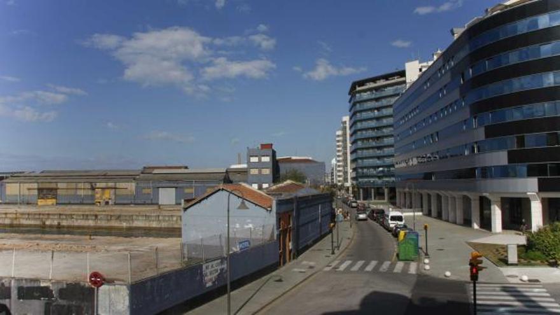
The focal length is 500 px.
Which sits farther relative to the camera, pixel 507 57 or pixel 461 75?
pixel 461 75

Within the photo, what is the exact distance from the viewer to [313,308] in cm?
2419

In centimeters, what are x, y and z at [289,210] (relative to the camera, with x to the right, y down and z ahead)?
(76, 434, 4075)

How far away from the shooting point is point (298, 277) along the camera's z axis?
33.3 m

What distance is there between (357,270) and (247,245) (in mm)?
8970

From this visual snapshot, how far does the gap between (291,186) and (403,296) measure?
2764 cm

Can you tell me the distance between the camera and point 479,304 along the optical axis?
24.6m

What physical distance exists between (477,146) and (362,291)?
38.3m

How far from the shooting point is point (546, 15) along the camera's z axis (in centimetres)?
5166

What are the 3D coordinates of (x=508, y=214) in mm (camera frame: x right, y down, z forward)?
(30620, 7602, 66625)

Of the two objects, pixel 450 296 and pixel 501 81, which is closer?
pixel 450 296

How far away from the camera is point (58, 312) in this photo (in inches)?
843

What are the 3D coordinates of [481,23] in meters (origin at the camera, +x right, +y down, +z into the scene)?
(23.23, -15.41, 57.25)

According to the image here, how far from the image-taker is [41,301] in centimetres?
2205

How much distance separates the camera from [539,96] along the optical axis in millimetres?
52125

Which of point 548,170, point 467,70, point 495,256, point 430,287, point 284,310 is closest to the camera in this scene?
point 284,310

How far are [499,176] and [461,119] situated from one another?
1195cm

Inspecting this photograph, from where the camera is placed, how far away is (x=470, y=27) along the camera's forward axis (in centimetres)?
5947

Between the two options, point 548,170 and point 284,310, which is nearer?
point 284,310

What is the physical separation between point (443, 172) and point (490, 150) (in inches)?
732

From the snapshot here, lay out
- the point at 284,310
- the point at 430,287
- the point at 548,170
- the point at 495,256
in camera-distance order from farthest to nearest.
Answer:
the point at 548,170
the point at 495,256
the point at 430,287
the point at 284,310

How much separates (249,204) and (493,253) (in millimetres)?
21319

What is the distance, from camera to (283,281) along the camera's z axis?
104 ft
